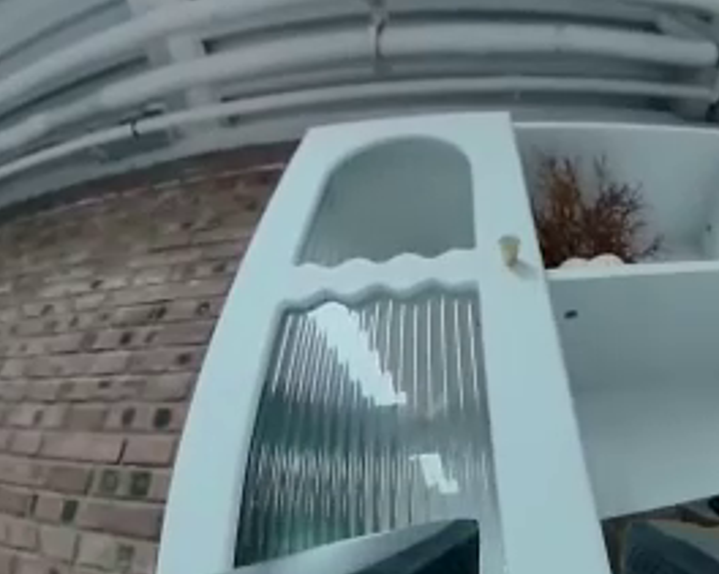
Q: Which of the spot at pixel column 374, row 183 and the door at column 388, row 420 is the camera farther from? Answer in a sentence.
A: When the spot at pixel column 374, row 183 and the door at column 388, row 420 are compared by camera distance, the farther is the spot at pixel column 374, row 183.
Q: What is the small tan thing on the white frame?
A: It is a knob on the cabinet door.
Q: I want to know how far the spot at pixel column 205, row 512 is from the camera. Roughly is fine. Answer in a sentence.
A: Looking through the camera, the spot at pixel column 205, row 512 is about 11in away.
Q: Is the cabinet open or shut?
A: The cabinet is open, with its shelf showing.
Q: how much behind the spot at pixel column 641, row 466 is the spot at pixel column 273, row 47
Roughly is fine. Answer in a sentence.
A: The range offset of the spot at pixel column 273, row 47 beyond the spot at pixel column 641, row 466 is 30in.
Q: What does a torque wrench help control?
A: How tightly a bolt is fastened
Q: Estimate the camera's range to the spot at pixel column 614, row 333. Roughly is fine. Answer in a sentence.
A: Measured from the camera, the spot at pixel column 614, row 333 is 15in away.
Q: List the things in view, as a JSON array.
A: ["white cabinet door", "ribbed glass panels", "knob", "shelf", "reddish-brown branching object", "brick wall", "white pipes", "gripper"]
